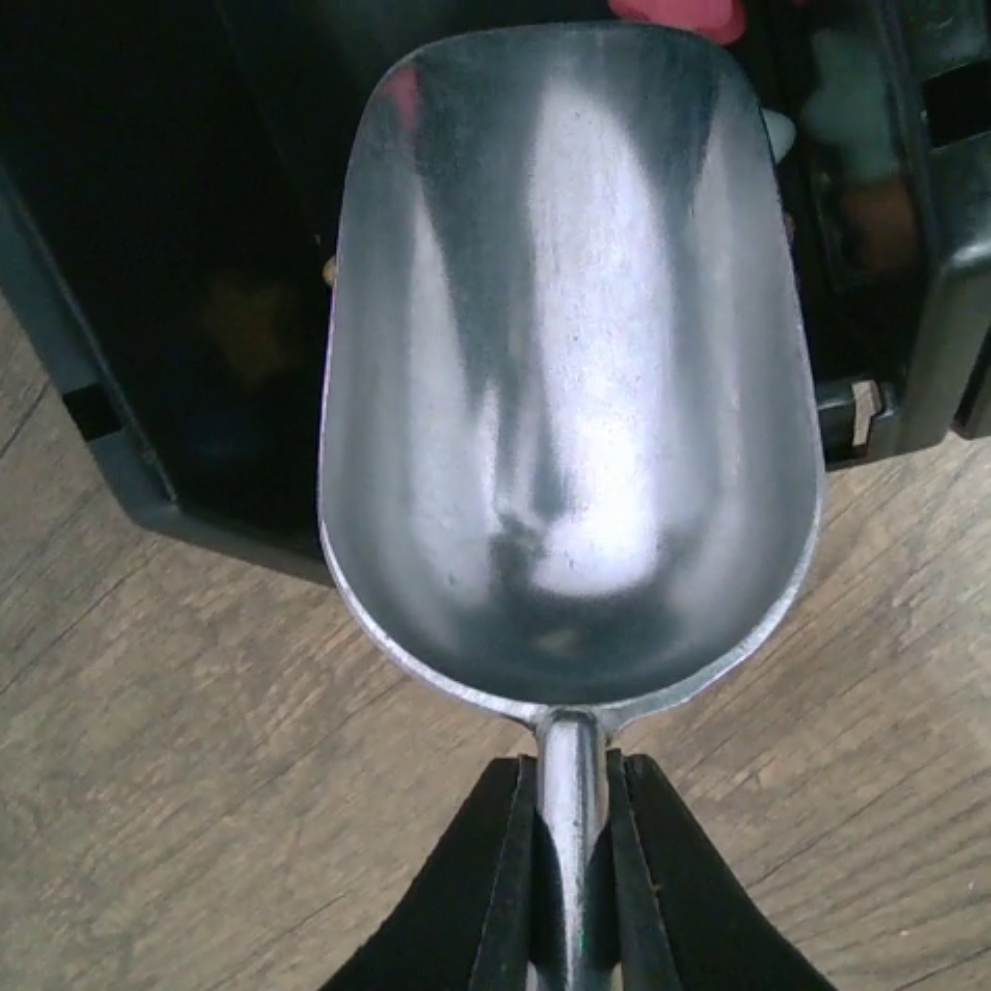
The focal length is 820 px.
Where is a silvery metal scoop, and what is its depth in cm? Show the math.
Location: (572, 435)
Opposite edges: (320, 509), (817, 509)
Apparent span = 817 - 320 = 497 px
True span ≈ 6.4 cm
Distance from the camera = focal length * true span / apparent span = 820 * 6.4 / 497 = 10.6 cm
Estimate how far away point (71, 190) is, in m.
0.109
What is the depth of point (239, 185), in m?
0.151
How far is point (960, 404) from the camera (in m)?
0.132
